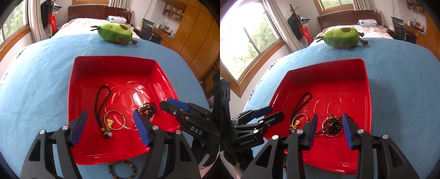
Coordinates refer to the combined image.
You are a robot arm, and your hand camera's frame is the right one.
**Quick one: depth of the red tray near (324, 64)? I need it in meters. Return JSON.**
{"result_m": 0.226}

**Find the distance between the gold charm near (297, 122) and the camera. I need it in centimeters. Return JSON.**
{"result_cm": 21.0}

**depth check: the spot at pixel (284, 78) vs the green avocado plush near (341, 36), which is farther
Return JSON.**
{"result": "green avocado plush near (341, 36)"}

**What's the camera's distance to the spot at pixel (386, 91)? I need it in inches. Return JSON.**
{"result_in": 7.3}

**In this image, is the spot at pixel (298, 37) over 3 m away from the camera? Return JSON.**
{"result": false}

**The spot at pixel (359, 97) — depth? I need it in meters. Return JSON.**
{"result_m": 0.204}

